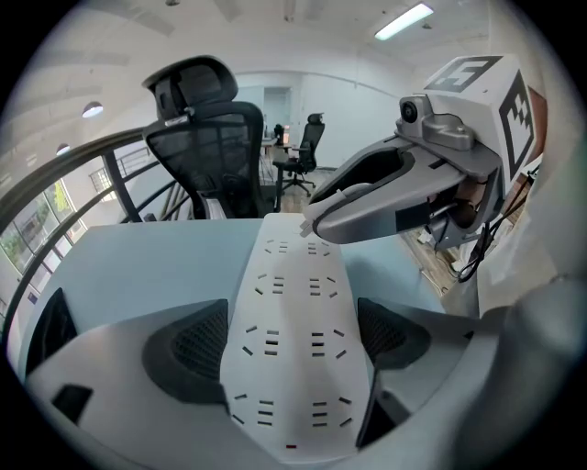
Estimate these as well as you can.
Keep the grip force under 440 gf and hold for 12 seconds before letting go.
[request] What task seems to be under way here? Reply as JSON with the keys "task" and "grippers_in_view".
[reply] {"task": "handling a long white slotted piece over a table", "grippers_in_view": 2}
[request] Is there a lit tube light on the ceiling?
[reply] Yes, at the upper right.
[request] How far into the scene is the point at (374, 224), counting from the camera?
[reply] 81 mm
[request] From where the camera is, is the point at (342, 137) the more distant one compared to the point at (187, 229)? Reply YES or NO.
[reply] YES
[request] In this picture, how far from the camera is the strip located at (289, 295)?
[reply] 101 mm
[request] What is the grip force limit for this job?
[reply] 440 gf
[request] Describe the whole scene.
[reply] A gripper holds a long white piece with small slots in it over a pale blue-grey table, and a second gripper with a camera and black-and-white markers reaches in from the right. Behind the table are black mesh office chairs in a bright room. A dark railing and windows are on the left.
